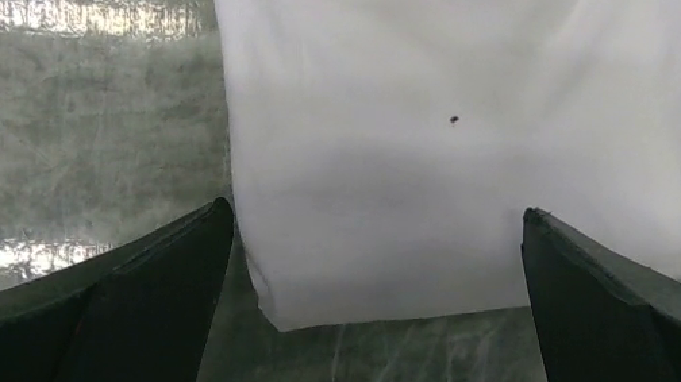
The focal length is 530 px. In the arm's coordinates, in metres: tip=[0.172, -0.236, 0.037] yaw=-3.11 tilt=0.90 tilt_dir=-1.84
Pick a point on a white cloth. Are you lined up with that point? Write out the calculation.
White cloth: pixel (483, 23)
Where the gripper would land, going straight down: (360, 210)
Error right in the image ≈ 0.039 m
Error up in the image ≈ 0.059 m
Image right, in the arm's axes = (cos(yaw), sin(yaw)) = (cos(-3.11), sin(-3.11)) = (-1.000, -0.032)
Image up, in the arm's axes = (-sin(yaw), cos(yaw)) = (0.032, -1.000)
Move = error right × image right + error up × image up = 0.039 × (-1.000, -0.032) + 0.059 × (0.032, -1.000) = (-0.037, -0.060) m
Target = tip + move = (0.172, -0.236) + (-0.037, -0.060) = (0.135, -0.296) m
Length of the move = √((-0.037)² + (-0.060)²) = 0.070 m
Lined up (within 0.02 m)? 0.070 ≥ 0.02, so no
